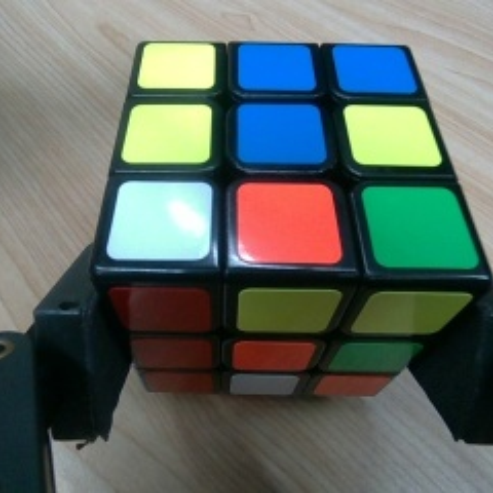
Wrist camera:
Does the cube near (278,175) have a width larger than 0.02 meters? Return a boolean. true
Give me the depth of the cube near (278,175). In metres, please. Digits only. 0.063
